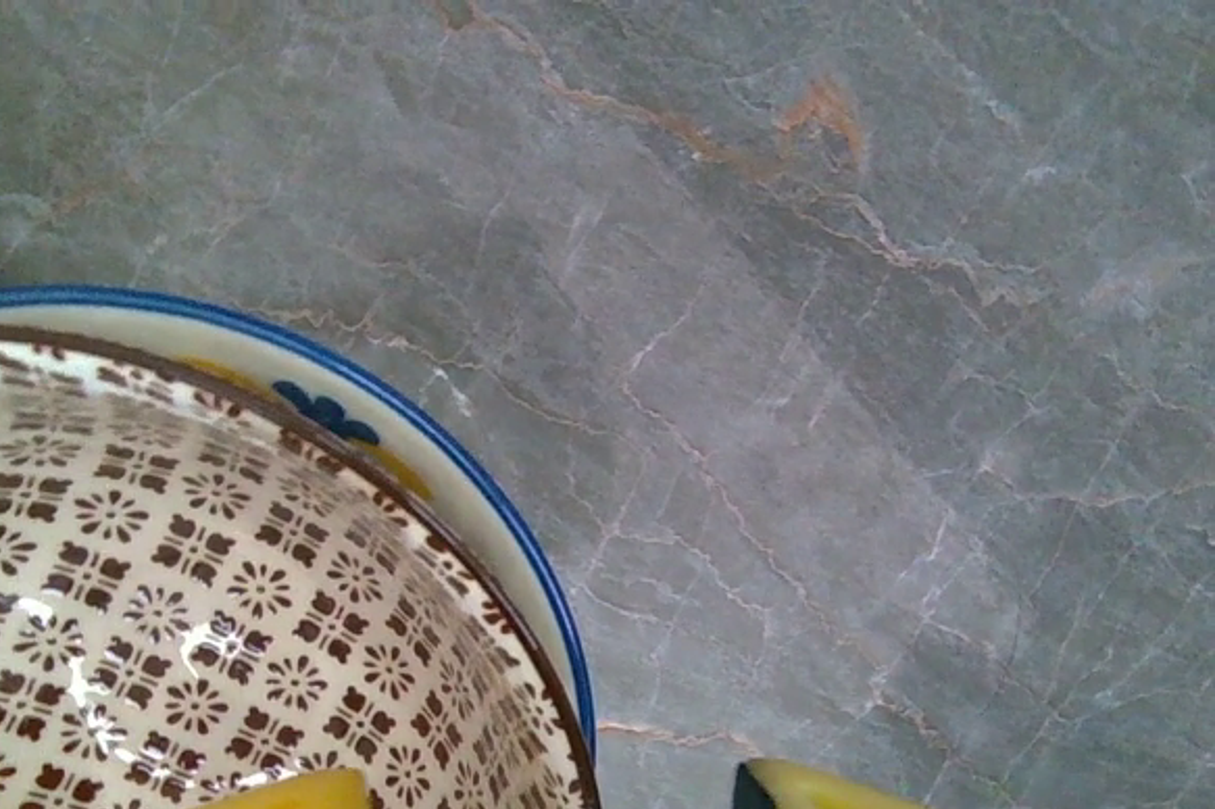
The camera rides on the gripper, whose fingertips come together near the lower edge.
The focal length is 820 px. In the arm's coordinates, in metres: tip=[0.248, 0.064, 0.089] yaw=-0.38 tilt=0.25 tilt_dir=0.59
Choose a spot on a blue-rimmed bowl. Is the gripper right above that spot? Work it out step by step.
Blue-rimmed bowl: at (403, 432)
Spot straight below the gripper: (548, 805)
Gap right in the picture ≈ -0.015 m
Gap up in the picture ≈ 0.043 m
Picture right, in the arm's axes = (cos(yaw), sin(yaw)) = (cos(-0.38), sin(-0.38)) = (0.929, -0.371)
Picture up, in the arm's axes = (-sin(yaw), cos(yaw)) = (0.371, 0.929)
Move = gap right × picture right + gap up × picture up = -0.015 × (0.929, -0.371) + 0.043 × (0.371, 0.929) = (0.002, 0.046) m
New position = tip + move = (0.248, 0.064) + (0.002, 0.046) = (0.250, 0.110) m
Length of the move = √(0.002² + 0.046²) = 0.046 m
Lined up (within 0.02 m)? 0.046 ≥ 0.02, so no
